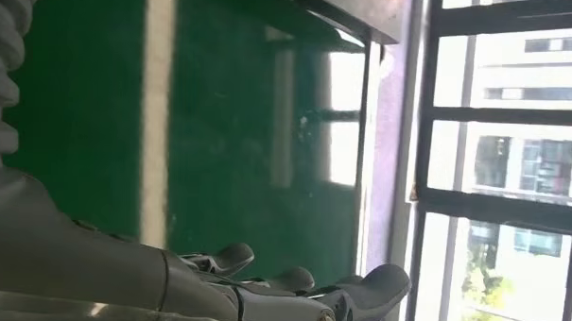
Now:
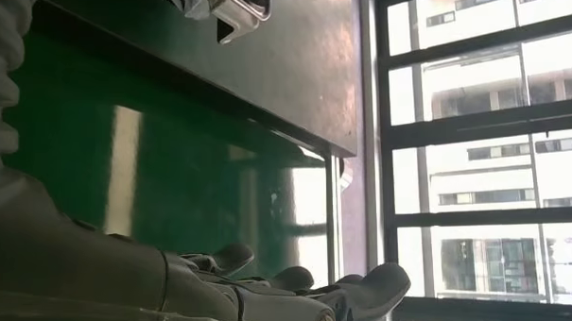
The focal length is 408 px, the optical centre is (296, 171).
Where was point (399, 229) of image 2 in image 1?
[435, 122]
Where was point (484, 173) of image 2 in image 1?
[539, 67]
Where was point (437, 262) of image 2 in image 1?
[470, 158]
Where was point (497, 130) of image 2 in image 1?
[564, 20]
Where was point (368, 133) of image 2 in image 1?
[415, 16]
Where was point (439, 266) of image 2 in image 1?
[471, 162]
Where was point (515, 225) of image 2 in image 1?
[561, 126]
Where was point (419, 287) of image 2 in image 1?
[448, 180]
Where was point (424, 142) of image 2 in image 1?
[478, 29]
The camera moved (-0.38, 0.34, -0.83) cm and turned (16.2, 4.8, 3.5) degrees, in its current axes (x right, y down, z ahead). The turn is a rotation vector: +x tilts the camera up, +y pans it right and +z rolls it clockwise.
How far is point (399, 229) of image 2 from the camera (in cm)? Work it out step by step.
In image 1: (435, 122)
Lens distortion: small
Without the rotation = (435, 122) rotated by (-16.2, -4.8, -3.5) degrees = (398, 231)
Parallax in y = 231 - 229 = 2 px, too small to triangulate
Depth by eye ~ 296.1 cm
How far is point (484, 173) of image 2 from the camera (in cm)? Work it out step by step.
In image 1: (539, 67)
Lens distortion: small
Without the rotation = (539, 67) rotated by (-16.2, -4.8, -3.5) degrees = (485, 174)
Parallax in x = 485 - 484 = 1 px, too small to triangulate
Depth by eye ~ 274.9 cm
